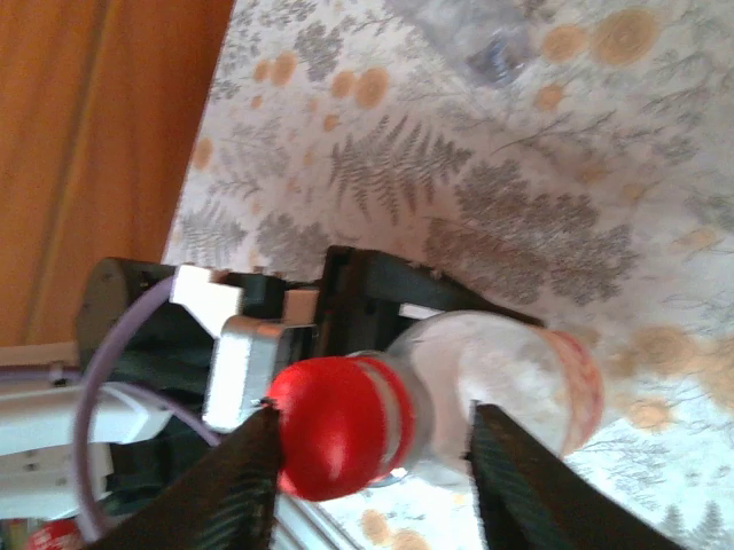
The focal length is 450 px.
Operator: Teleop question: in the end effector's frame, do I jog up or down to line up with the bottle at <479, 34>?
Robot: Up
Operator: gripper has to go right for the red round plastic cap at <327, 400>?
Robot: No
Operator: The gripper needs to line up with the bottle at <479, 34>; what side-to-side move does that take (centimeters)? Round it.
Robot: Right by 9 cm
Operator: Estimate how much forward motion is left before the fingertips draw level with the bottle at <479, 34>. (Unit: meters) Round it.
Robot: 0.34 m
